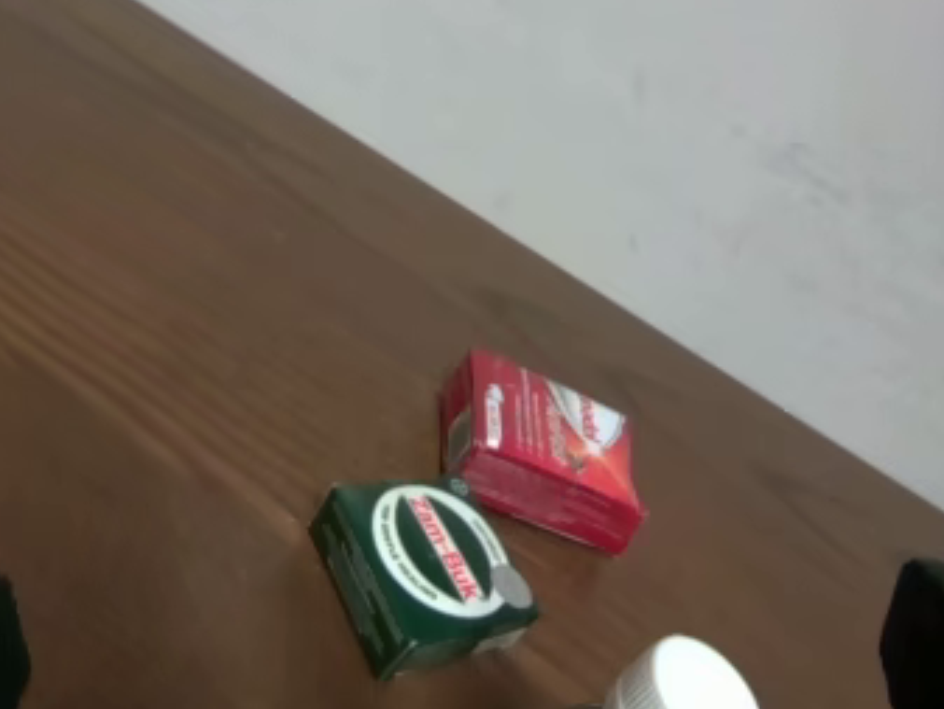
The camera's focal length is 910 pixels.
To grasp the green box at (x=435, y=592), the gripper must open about 61 mm.
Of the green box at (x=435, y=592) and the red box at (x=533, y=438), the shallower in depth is the green box.
